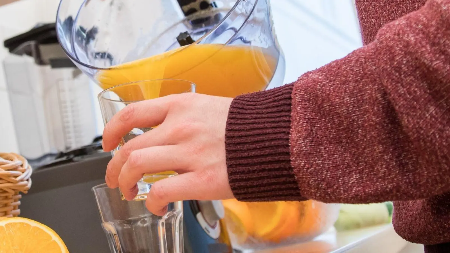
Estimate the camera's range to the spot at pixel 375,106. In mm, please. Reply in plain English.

Around 462 mm.

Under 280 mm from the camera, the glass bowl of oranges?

nope

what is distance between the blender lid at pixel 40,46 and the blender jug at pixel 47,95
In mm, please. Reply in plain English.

I'd say 82 mm.

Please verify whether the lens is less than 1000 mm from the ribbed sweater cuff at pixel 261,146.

yep

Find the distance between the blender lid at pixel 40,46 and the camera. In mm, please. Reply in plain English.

898 mm from the camera.

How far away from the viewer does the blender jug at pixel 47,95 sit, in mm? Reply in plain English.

Approximately 934 mm.

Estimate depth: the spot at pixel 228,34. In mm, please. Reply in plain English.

That's 602 mm.

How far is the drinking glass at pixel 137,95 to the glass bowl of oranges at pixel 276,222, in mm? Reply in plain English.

242 mm

